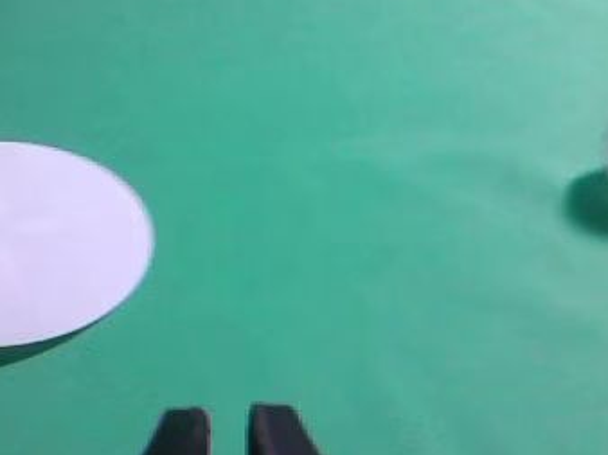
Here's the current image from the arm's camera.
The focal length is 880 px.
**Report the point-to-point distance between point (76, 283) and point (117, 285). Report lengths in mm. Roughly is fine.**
15

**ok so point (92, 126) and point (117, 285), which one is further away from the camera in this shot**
point (92, 126)

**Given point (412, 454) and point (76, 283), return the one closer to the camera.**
point (412, 454)

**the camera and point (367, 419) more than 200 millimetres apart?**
Yes.

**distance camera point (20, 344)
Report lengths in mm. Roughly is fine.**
296

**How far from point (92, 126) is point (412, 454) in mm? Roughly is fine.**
225

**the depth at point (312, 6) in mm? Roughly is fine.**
527

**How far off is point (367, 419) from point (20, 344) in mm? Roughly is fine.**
120

